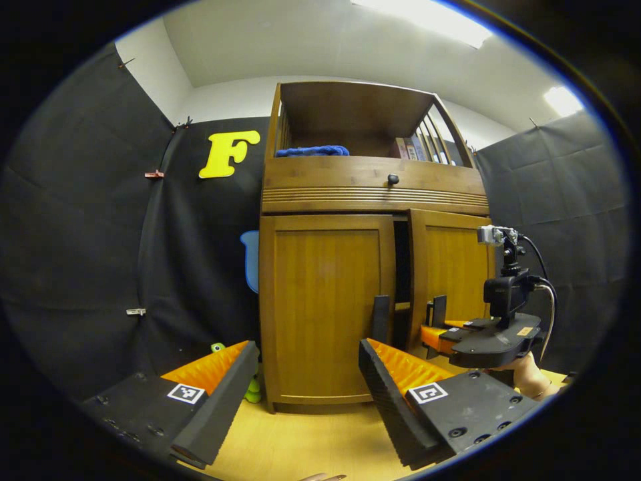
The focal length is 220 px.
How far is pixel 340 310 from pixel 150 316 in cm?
96.1

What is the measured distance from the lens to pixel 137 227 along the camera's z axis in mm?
750

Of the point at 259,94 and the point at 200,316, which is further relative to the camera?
the point at 259,94

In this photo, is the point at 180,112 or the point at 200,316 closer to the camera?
the point at 200,316

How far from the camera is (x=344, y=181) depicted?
480 millimetres

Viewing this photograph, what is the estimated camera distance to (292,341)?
0.435 m

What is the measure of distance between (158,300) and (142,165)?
79.4 centimetres

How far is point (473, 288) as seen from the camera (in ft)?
1.309

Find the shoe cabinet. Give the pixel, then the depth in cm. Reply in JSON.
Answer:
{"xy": [372, 194], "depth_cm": 47.2}

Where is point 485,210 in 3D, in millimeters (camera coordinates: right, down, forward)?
(462, -95, 460)

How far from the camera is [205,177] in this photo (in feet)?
3.056

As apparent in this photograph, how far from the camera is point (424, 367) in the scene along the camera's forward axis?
0.090 meters

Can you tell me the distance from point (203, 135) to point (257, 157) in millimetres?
411

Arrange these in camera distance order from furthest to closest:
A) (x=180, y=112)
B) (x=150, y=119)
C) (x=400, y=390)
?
(x=180, y=112) → (x=150, y=119) → (x=400, y=390)

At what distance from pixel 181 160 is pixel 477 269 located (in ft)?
4.513

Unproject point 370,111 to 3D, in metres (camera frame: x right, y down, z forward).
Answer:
(0.235, -0.645, 0.772)

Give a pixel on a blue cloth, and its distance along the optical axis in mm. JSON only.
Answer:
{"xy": [311, 151], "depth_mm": 549}

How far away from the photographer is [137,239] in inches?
29.52

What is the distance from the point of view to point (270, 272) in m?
0.447
